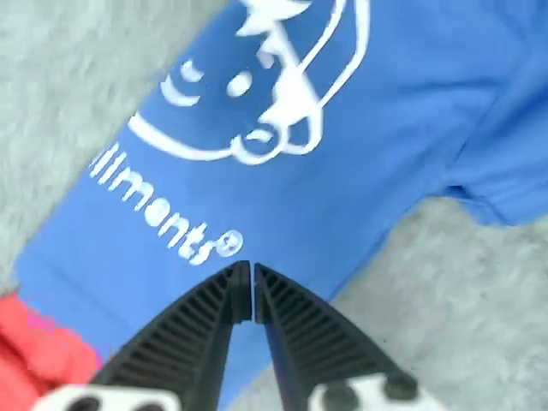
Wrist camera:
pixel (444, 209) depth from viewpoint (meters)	0.210
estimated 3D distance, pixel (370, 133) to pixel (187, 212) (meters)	0.110
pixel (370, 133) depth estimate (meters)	0.201
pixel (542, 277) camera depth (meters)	0.210
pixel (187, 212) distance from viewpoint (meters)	0.222
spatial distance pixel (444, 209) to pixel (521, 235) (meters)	0.042
